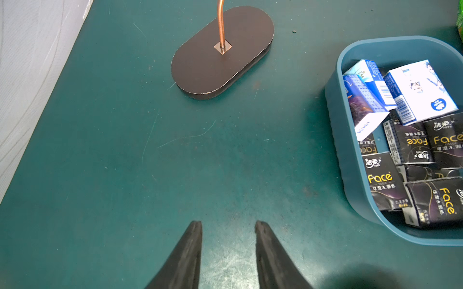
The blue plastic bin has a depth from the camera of 24.0cm.
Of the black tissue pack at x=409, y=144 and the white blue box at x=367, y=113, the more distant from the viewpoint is the black tissue pack.
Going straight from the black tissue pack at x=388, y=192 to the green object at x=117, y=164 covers 38.8cm.
